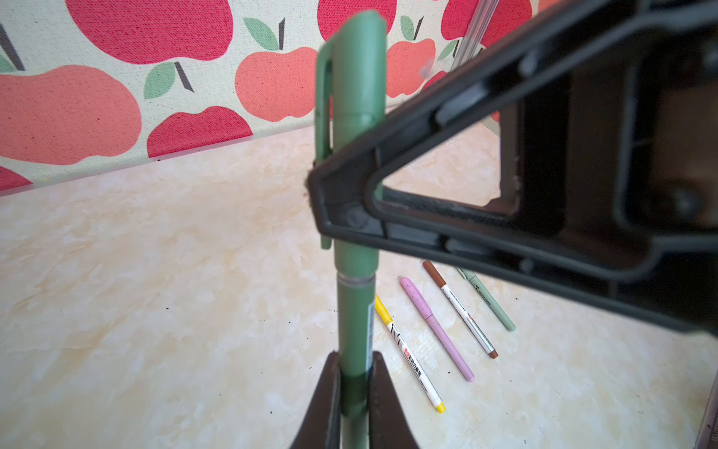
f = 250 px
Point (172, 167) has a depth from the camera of 425 mm.
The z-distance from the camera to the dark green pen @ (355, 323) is 73 mm.
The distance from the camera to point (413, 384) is 292 mm.
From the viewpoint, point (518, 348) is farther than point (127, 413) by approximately 96 mm.
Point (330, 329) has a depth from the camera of 313 mm.
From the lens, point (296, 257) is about 364 mm away.
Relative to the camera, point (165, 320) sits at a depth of 291 mm.
